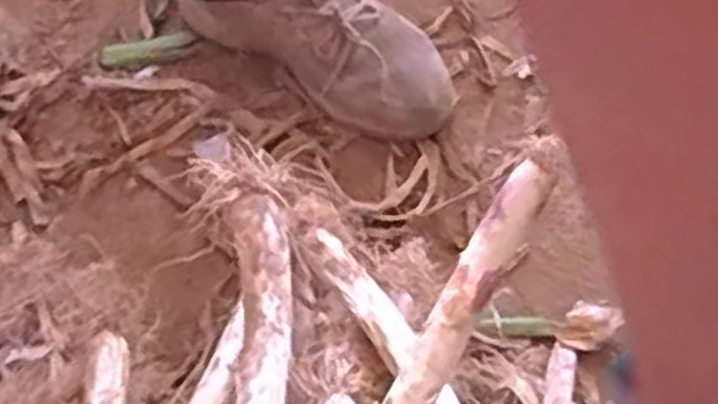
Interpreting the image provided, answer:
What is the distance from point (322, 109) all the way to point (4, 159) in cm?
24.0

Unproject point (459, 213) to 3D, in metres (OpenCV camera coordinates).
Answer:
(0.076, 0.008, 0.651)

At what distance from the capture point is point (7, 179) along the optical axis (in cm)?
70.5

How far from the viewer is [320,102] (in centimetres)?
72.3

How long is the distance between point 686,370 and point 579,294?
383mm

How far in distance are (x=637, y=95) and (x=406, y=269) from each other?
318 mm

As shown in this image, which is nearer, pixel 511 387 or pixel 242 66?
pixel 511 387

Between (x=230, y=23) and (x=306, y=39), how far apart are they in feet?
0.280

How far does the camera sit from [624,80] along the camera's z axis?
212 mm

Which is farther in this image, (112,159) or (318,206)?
(112,159)

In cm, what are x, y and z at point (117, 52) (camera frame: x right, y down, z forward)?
(-19.6, -12.4, 76.3)

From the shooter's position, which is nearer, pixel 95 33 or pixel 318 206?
pixel 318 206

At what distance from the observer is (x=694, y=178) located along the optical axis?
0.691 feet

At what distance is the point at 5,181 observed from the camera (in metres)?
0.705

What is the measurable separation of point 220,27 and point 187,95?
65 mm

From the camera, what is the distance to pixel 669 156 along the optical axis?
0.698 feet

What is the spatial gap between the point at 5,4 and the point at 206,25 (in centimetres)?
18.0

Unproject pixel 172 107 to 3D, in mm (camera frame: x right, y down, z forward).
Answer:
(-145, -76, 730)

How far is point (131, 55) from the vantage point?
29.97 inches

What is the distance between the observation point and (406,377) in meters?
0.362

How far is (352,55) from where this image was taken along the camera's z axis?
68.2 cm
